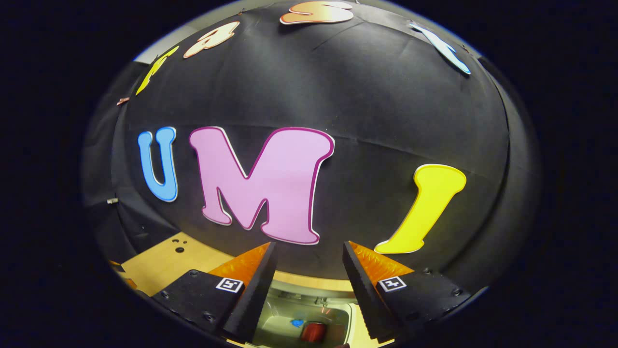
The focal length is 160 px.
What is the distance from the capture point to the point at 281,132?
263mm

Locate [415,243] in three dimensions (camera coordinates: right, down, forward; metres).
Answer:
(0.289, 0.196, 0.312)

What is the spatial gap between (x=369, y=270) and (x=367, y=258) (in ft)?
0.062

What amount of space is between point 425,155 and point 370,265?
0.843 ft

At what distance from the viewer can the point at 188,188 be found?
35.4cm

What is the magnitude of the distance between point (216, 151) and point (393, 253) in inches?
21.36

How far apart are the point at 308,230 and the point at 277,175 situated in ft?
0.521

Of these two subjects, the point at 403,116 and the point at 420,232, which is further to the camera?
the point at 420,232

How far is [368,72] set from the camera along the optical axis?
0.204 m

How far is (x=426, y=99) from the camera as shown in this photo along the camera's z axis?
0.196m

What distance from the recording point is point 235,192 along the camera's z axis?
32.3 cm

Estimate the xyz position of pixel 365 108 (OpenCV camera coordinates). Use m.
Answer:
(0.096, -0.138, 0.229)

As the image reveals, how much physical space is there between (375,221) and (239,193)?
309 millimetres

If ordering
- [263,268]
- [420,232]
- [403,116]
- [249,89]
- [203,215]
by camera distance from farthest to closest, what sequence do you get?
[203,215]
[420,232]
[249,89]
[403,116]
[263,268]

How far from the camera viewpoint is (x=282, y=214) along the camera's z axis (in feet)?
1.069

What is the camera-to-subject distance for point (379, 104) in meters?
0.221

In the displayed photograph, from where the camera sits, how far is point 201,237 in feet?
1.670

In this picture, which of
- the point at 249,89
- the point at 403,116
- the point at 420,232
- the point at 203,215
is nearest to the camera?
the point at 403,116

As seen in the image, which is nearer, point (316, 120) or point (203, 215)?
point (316, 120)

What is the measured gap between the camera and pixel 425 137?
221 millimetres

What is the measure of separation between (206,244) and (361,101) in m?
0.839

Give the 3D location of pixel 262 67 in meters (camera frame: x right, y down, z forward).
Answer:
(-0.094, -0.258, 0.226)
